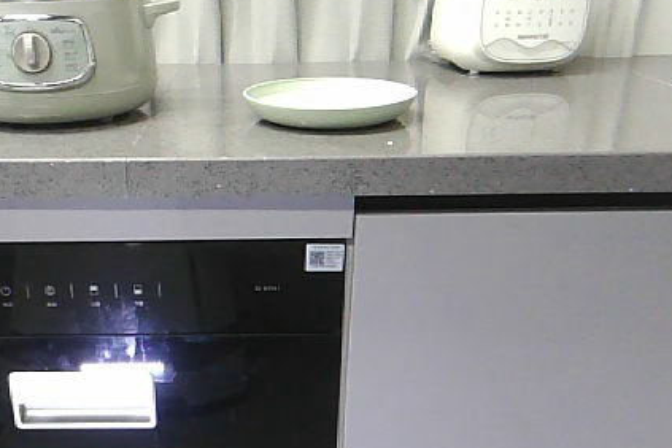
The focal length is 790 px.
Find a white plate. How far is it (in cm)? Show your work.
Pixel: (321, 110)
Endpoints: (250, 103), (409, 103)
Span in the image = 409 − 250 = 159 px
Actual span ≈ 17.9 cm
Depth = focal length × actual span ÷ span in the image = 790 × 17.9 ÷ 159 = 88.9 cm
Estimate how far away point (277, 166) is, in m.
0.773
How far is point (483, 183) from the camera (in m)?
0.765
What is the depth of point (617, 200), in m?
0.781
